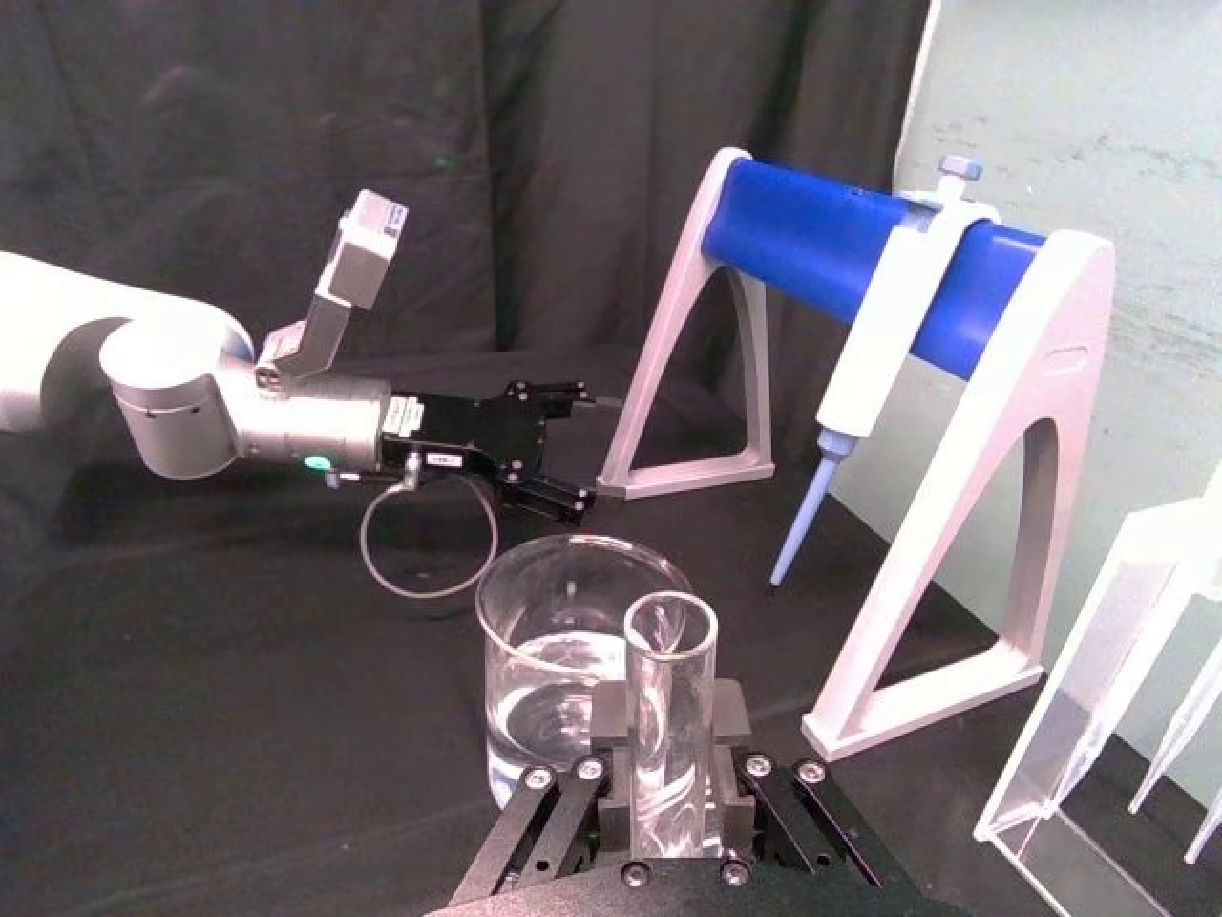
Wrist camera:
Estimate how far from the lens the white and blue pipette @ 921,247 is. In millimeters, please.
Its depth is about 347 mm.

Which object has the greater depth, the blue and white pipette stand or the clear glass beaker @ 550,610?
The clear glass beaker sits farther back.

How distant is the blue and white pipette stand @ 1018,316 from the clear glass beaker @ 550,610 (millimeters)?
Straight line: 252 mm.

